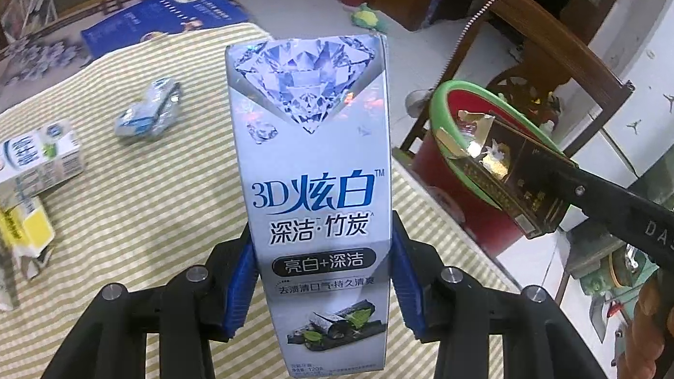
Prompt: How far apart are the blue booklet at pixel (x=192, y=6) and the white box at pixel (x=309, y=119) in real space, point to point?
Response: 48.0 centimetres.

